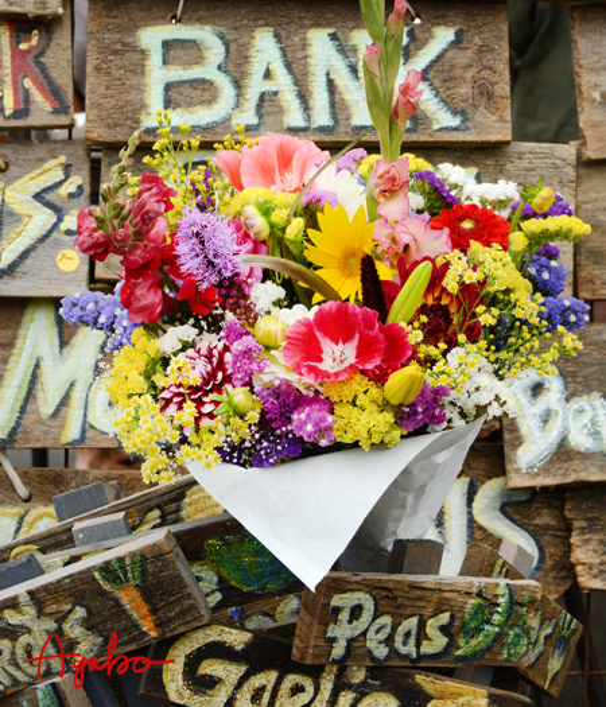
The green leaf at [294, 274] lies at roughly 767 mm from the camera.
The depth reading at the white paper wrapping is 742 mm.
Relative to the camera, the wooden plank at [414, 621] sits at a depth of 843 mm.
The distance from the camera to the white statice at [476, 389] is 771 mm.
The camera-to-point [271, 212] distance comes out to 807 mm.
